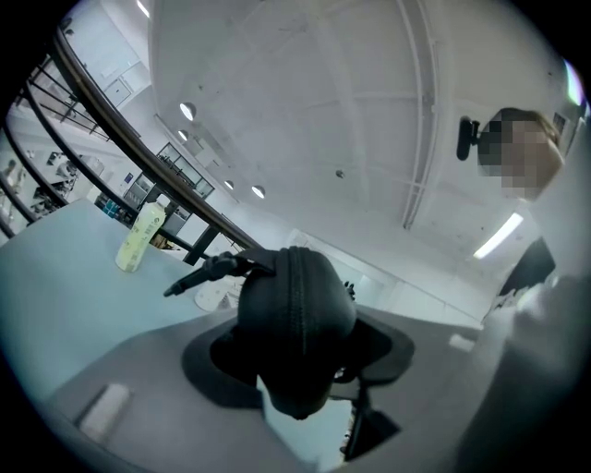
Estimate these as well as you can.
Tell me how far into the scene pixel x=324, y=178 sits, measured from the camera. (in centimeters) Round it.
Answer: ~383 cm
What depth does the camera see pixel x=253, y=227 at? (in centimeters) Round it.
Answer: ~555 cm
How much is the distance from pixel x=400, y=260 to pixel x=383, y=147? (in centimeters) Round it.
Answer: ~251 cm
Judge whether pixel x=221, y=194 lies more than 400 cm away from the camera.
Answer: Yes
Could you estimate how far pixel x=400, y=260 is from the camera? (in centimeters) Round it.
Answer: ~289 cm
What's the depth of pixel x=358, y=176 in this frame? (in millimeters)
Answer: ~3080 mm
